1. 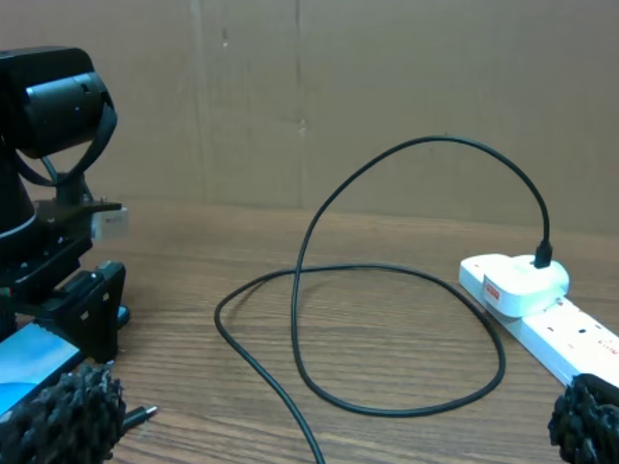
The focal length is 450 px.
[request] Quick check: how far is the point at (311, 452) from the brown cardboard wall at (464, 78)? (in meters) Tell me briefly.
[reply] 0.448 meters or so.
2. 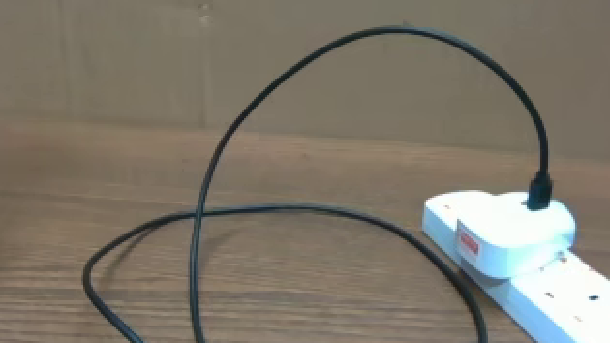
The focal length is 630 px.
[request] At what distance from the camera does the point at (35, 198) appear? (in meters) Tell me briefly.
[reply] About 0.508 meters from the camera.
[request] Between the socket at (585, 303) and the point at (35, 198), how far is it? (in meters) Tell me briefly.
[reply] Somewhere around 0.410 meters.
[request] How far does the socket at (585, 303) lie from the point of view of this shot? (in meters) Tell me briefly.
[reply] Roughly 0.369 meters.
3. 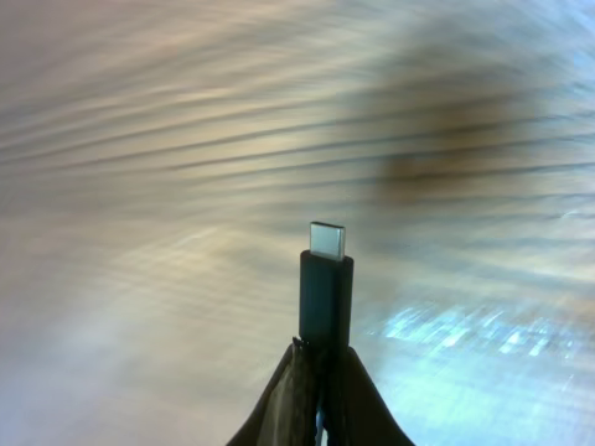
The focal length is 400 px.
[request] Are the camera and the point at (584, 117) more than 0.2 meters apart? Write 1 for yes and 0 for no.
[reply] 0
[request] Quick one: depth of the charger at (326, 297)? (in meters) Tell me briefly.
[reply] Depth: 0.086 meters.
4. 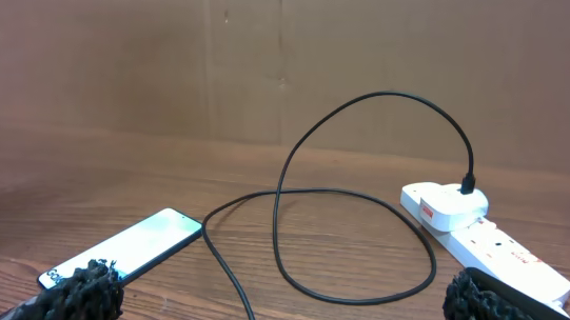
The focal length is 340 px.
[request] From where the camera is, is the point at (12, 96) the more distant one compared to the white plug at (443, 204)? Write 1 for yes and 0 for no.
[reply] 1
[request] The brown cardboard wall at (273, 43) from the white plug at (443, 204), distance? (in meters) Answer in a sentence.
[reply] That's roughly 0.387 meters.
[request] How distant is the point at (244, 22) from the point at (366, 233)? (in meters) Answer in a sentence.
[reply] They're about 0.408 meters apart.
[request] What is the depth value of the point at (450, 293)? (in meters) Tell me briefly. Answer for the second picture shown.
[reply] 0.415 meters or so.
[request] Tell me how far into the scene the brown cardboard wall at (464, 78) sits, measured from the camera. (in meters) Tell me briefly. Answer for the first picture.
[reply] 0.533 meters.
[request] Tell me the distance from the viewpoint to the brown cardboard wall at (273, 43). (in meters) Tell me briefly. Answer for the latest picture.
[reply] 0.592 meters or so.
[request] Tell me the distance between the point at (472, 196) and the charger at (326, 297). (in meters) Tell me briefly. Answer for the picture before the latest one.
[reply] About 0.060 meters apart.
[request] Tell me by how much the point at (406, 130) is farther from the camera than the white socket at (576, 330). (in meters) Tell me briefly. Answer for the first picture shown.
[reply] About 0.232 meters.
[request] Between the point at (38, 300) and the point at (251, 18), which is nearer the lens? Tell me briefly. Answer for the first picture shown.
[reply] The point at (38, 300), by the look of it.
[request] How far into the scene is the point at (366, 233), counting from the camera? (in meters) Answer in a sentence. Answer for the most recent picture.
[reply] The depth is 0.411 meters.
